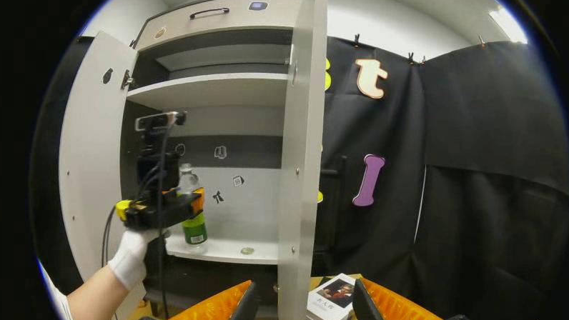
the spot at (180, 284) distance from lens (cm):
50.7
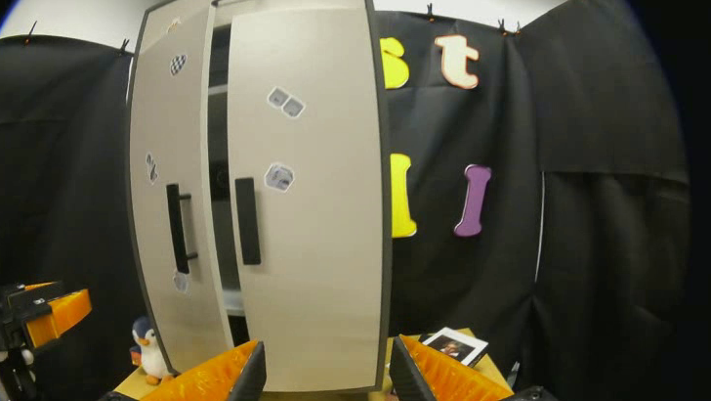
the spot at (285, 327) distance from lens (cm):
45.6
